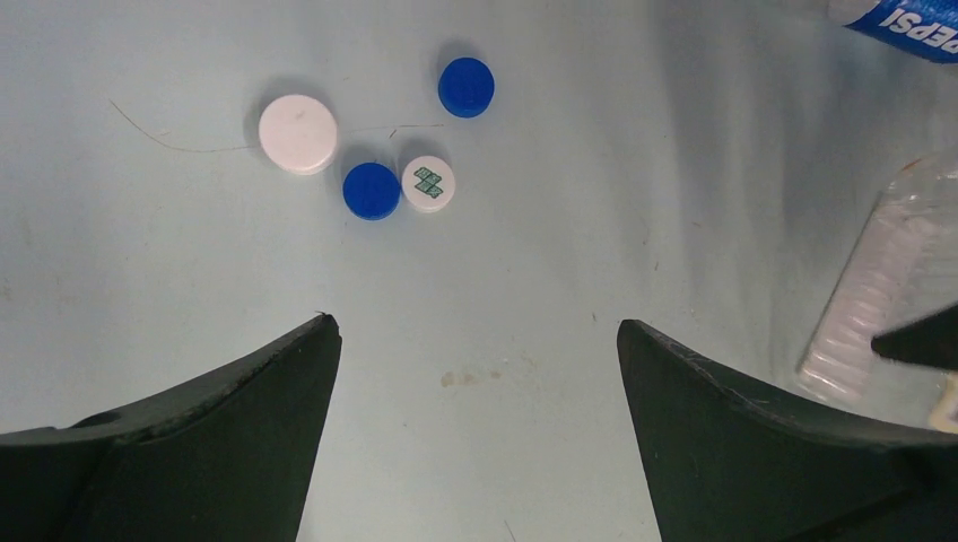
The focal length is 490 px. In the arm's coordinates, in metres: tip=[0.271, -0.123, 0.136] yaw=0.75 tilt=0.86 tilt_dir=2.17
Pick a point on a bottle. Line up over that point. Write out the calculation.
Bottle: pixel (913, 23)
Spot straight below the gripper: (436, 294)
Gap right in the picture ≈ 0.270 m
Gap up in the picture ≈ 0.157 m
Picture right, in the arm's axes = (cos(yaw), sin(yaw)) = (cos(0.75), sin(0.75)) = (0.732, 0.682)
Picture up, in the arm's axes = (-sin(yaw), cos(yaw)) = (-0.682, 0.732)
Move = gap right × picture right + gap up × picture up = 0.270 × (0.732, 0.682) + 0.157 × (-0.682, 0.732) = (0.091, 0.299) m
Goal = tip + move = (0.271, -0.123) + (0.091, 0.299) = (0.362, 0.176) m
Distance to move = √(0.091² + 0.299²) = 0.313 m
Lined up before the move (within 0.02 m)? 0.313 ≥ 0.02, so no
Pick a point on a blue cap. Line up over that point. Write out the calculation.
Blue cap: pixel (467, 84)
Spot straight below the gripper: (436, 294)
Gap right in the picture ≈ 0.016 m
Gap up in the picture ≈ 0.115 m
Picture right, in the arm's axes = (cos(yaw), sin(yaw)) = (cos(0.75), sin(0.75)) = (0.732, 0.682)
Picture up, in the arm's axes = (-sin(yaw), cos(yaw)) = (-0.682, 0.732)
Move = gap right × picture right + gap up × picture up = 0.016 × (0.732, 0.682) + 0.115 × (-0.682, 0.732) = (-0.067, 0.095) m
Goal = tip + move = (0.271, -0.123) + (-0.067, 0.095) = (0.204, -0.028) m
Distance to move = √((-0.067)² + 0.095²) = 0.116 m
Lined up before the move (within 0.02 m)? 0.116 ≥ 0.02, so no
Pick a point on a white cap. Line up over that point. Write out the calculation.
White cap: pixel (297, 123)
Spot straight below the gripper: (436, 294)
Gap right in the picture ≈ -0.072 m
Gap up in the picture ≈ 0.090 m
Picture right, in the arm's axes = (cos(yaw), sin(yaw)) = (cos(0.75), sin(0.75)) = (0.732, 0.682)
Picture up, in the arm's axes = (-sin(yaw), cos(yaw)) = (-0.682, 0.732)
Move = gap right × picture right + gap up × picture up = -0.072 × (0.732, 0.682) + 0.090 × (-0.682, 0.732) = (-0.114, 0.017) m
Goal = tip + move = (0.271, -0.123) + (-0.114, 0.017) = (0.157, -0.106) m
Distance to move = √((-0.114)² + 0.017²) = 0.115 m
Lined up before the move (within 0.02 m)? 0.115 ≥ 0.02, so no
